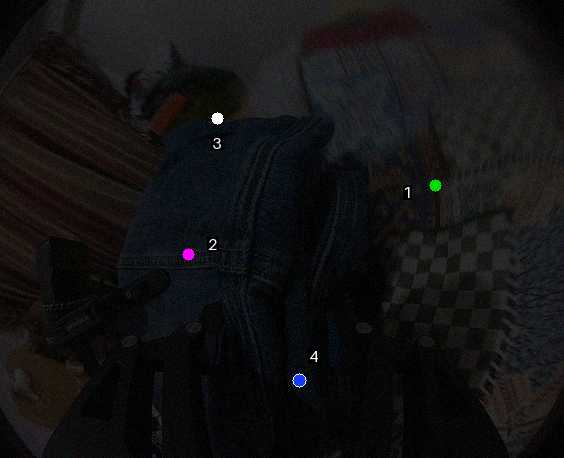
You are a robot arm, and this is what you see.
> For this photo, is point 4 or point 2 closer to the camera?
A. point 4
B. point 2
A
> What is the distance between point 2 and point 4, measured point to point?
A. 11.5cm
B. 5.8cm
A
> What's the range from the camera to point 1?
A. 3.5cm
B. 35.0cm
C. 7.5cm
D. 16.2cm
D
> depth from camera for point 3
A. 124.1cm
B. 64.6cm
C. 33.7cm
A
